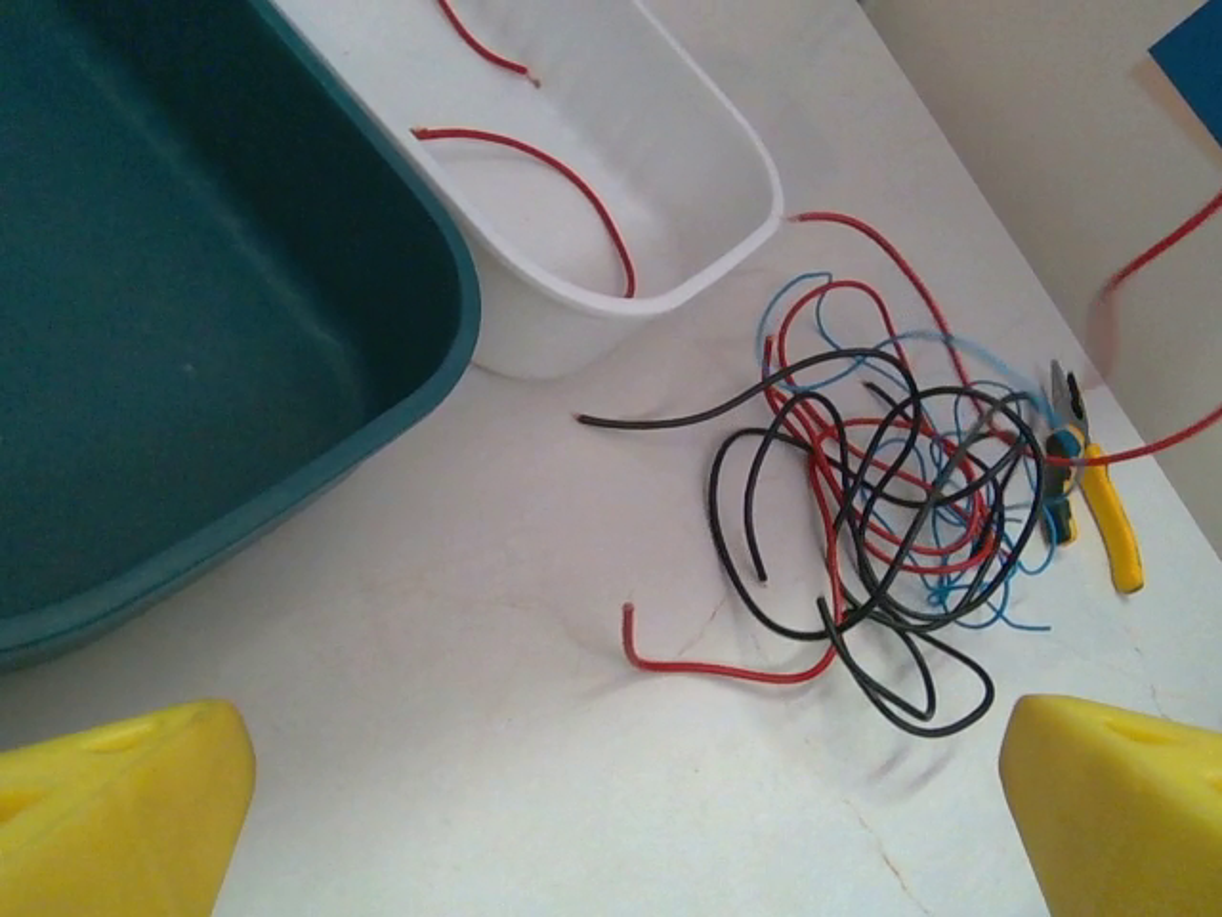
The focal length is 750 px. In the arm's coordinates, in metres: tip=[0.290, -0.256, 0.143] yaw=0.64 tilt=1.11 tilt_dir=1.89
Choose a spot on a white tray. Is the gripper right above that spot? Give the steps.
White tray: at (594, 331)
Spot straight below the gripper: (359, 836)
Error right in the picture: about 0.036 m
Error up in the picture: about 0.142 m
Picture right, in the arm's axes = (cos(yaw), sin(yaw)) = (cos(0.64), sin(0.64)) = (0.802, 0.597)
Picture up, in the arm's axes = (-sin(yaw), cos(yaw)) = (-0.597, 0.802)
Move = error right * picture right + error up * picture up = 0.036 * (0.802, 0.597) + 0.142 * (-0.597, 0.802) = (-0.056, 0.135) m
Goal = tip + move = (0.290, -0.256) + (-0.056, 0.135) = (0.234, -0.121) m
Length of the move = sqrt((-0.056)^2 + 0.135^2) = 0.146 m
Lined up (within 0.02 m)? 0.146 >= 0.02, so no
